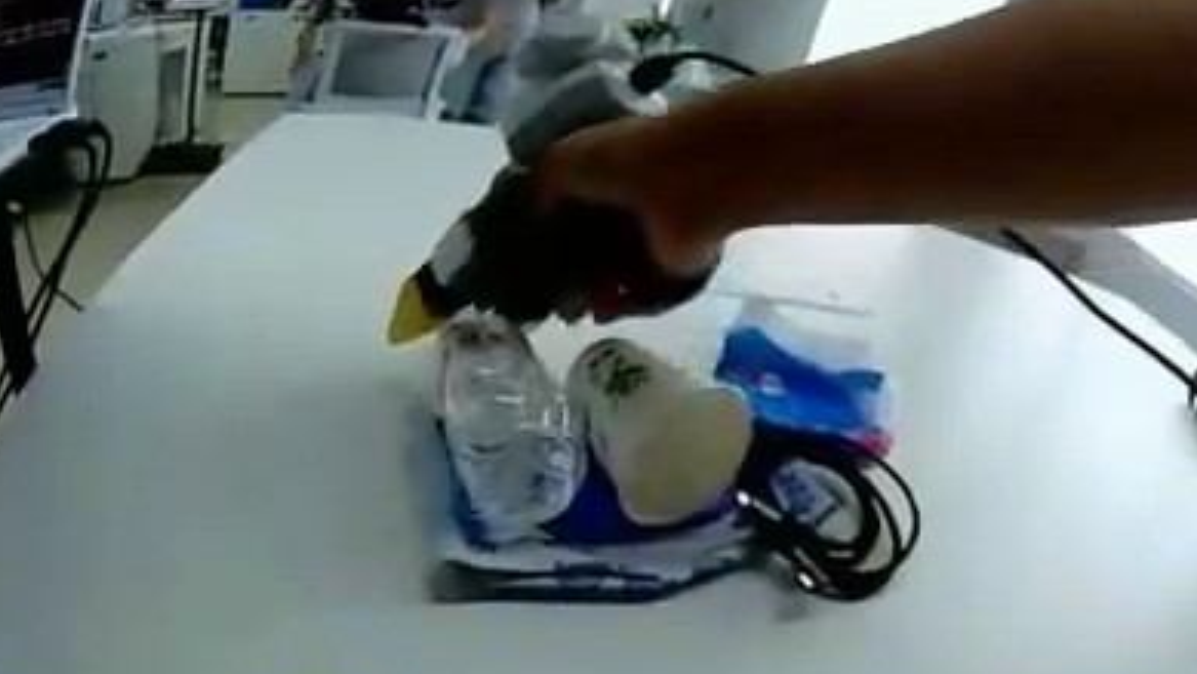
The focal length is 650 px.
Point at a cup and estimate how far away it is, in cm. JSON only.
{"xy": [663, 432], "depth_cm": 27.9}
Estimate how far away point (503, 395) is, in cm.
28.9
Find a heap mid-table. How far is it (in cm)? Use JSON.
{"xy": [250, 537], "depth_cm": 23.8}
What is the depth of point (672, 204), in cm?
24.6
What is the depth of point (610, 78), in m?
0.266
